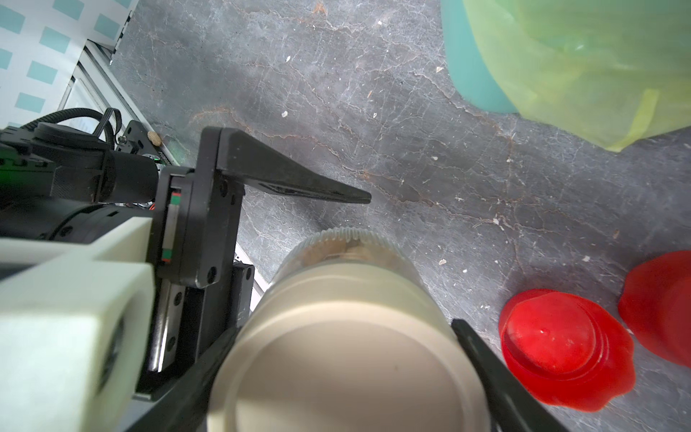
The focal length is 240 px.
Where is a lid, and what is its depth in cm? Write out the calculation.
Location: (567, 347)
Opposite edges: (556, 404), (578, 296)
Size in the image = √((578 − 556)² + (404 − 296)²) = 110 px
Physical size ≈ 7.8 cm
Depth = focal length × physical size / size in the image = 240 × 7.8 / 110 = 17.0 cm
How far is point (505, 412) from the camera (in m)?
0.06
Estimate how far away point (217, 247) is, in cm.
12.2
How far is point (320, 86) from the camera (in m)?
0.27
